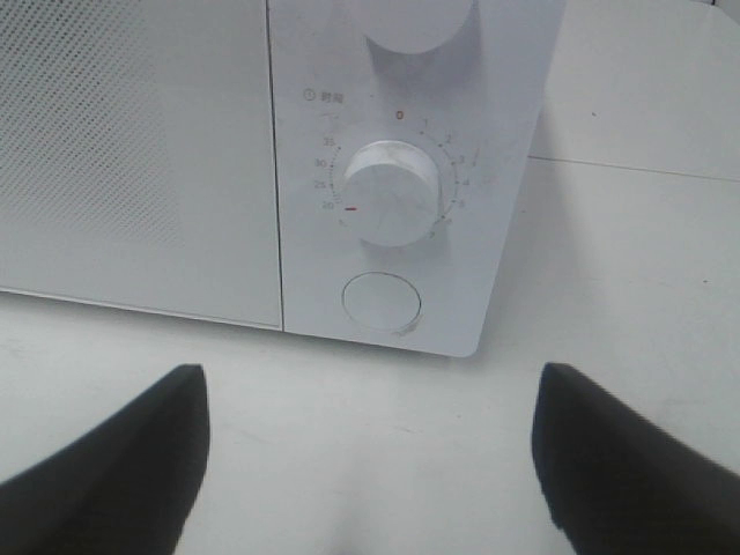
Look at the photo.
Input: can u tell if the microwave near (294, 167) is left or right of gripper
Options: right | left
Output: left
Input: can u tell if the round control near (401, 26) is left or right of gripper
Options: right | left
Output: right
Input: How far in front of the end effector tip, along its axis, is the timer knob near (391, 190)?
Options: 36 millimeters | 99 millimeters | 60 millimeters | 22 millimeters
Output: 99 millimeters
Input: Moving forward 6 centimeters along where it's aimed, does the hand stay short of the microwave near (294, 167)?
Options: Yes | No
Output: Yes
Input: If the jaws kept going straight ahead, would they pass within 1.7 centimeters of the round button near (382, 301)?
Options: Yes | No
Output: No
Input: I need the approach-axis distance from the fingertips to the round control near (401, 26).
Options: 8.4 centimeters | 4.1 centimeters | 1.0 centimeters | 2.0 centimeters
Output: 8.4 centimeters
